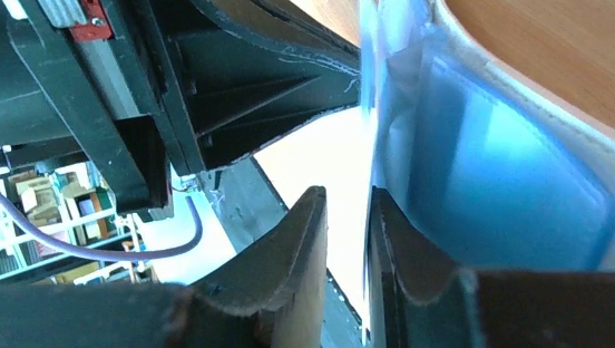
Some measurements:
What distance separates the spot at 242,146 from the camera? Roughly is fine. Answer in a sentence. The camera is 7 inches from the spot at 242,146.
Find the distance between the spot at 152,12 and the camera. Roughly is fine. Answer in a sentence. The depth is 4 inches.
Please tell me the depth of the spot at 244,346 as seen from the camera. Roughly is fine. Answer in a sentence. It's about 2 inches away.
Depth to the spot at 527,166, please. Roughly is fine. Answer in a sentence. It's about 5 inches away.
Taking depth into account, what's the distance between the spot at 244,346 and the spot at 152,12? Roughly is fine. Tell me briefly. Around 3 inches, point to point.
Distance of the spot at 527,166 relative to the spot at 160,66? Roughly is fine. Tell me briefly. Around 4 inches, point to point.
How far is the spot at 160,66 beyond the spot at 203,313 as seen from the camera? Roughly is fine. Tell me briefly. Something like 3 inches.
